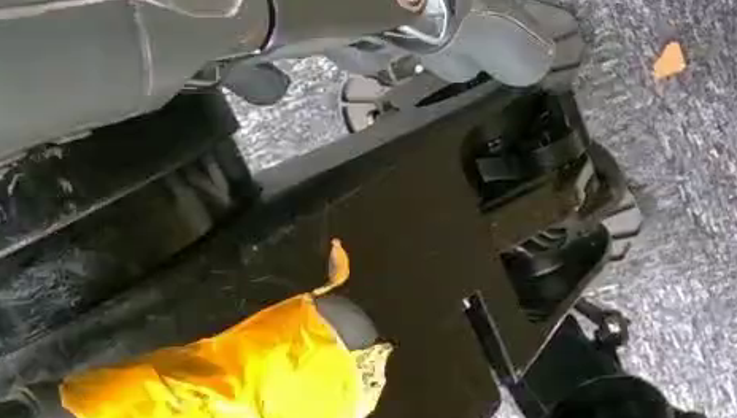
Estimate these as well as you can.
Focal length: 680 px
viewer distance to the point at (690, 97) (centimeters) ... 58.0
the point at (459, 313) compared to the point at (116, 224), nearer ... point at (116, 224)
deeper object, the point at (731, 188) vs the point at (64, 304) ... point at (731, 188)
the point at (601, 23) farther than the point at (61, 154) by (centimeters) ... 44.3
